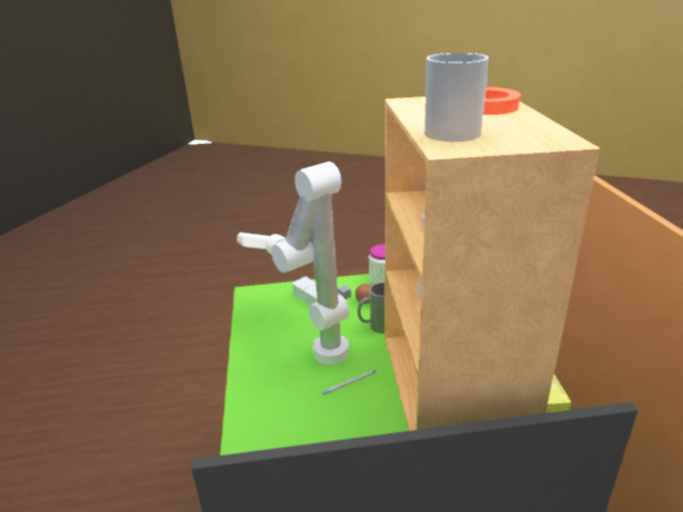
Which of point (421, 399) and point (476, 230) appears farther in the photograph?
point (421, 399)

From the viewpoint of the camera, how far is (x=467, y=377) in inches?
36.61

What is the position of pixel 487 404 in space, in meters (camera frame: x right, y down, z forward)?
(0.266, 0.272, 0.967)

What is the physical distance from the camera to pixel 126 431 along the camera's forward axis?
2109 mm

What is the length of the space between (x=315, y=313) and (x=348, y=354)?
0.499ft

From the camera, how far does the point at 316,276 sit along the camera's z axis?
118.1 cm

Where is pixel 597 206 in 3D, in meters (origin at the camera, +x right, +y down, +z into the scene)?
(0.735, -0.143, 1.522)

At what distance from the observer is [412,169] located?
1124mm

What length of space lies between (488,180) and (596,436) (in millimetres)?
508

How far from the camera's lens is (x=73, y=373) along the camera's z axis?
7.961 feet

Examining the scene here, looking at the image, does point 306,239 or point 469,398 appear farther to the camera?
point 306,239

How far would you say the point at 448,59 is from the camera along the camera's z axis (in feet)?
2.690

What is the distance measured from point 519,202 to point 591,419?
16.13 inches

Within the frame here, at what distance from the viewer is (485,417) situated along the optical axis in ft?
3.222

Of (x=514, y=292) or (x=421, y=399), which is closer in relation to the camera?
(x=514, y=292)

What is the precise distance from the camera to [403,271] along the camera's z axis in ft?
4.056

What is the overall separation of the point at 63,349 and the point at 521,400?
234.9 cm
